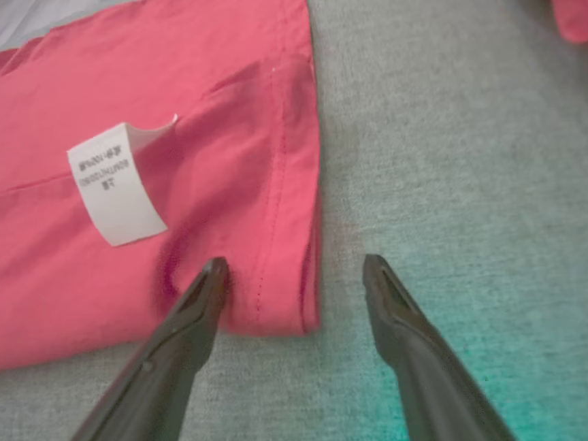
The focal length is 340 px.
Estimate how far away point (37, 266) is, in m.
0.130
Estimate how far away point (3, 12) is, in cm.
165.1
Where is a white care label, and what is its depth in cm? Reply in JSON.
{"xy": [124, 216], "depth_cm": 10.7}
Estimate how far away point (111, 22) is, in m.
0.217
